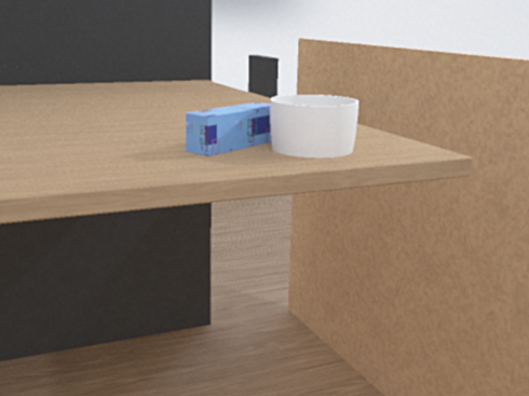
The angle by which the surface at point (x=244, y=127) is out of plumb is 0 degrees.
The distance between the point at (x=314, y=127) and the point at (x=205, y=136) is 15.7 cm.
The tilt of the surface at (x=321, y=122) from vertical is 1 degree.
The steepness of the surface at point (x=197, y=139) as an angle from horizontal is 90 degrees.
